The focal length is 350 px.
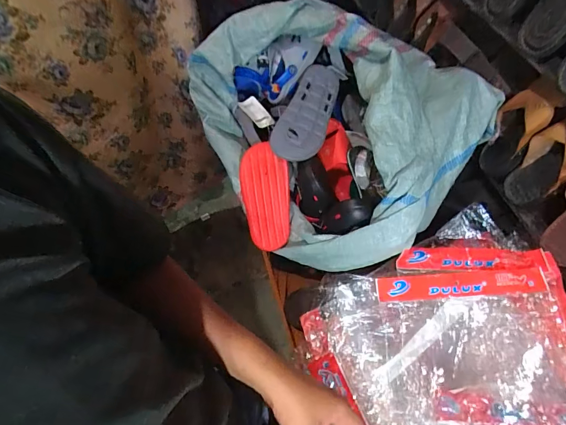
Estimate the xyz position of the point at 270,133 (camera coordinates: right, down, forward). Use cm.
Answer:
(-2.2, -14.8, 66.8)

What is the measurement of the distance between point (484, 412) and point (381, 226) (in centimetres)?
31.9

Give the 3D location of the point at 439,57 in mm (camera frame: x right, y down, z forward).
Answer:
(345, -340, 753)

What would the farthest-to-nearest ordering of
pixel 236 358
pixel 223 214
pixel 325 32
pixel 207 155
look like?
1. pixel 223 214
2. pixel 207 155
3. pixel 325 32
4. pixel 236 358

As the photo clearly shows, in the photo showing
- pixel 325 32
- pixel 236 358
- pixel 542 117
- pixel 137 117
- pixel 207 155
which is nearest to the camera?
pixel 236 358

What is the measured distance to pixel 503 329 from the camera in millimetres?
553

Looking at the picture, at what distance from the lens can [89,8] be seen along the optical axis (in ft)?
3.288

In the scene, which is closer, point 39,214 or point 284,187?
point 39,214

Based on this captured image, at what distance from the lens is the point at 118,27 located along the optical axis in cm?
110.4

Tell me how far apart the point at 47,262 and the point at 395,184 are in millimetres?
461

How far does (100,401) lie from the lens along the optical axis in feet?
0.653

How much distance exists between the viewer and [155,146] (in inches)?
54.61

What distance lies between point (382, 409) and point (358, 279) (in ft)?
0.707

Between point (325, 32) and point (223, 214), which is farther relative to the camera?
point (223, 214)

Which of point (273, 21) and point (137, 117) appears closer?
point (273, 21)

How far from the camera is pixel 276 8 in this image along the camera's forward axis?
652 mm

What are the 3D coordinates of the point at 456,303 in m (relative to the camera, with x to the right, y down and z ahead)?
(0.297, 0.155, 0.584)

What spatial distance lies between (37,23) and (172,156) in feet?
2.251

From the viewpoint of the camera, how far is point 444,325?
1.902 feet

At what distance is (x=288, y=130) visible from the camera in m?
0.640

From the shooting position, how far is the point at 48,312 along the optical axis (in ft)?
0.621

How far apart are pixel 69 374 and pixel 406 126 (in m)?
0.504

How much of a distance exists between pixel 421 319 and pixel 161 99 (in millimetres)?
1258
